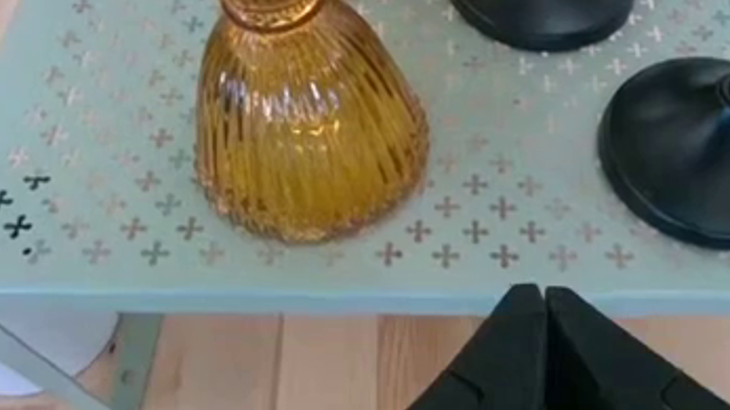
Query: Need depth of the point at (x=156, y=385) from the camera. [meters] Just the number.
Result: 0.322
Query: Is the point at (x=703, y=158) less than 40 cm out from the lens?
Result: Yes
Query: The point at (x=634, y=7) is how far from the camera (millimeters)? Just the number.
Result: 227
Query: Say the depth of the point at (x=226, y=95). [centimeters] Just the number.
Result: 17.5
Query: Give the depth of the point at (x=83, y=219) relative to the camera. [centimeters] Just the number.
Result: 20.6
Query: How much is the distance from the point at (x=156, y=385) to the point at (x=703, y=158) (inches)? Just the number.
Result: 9.9
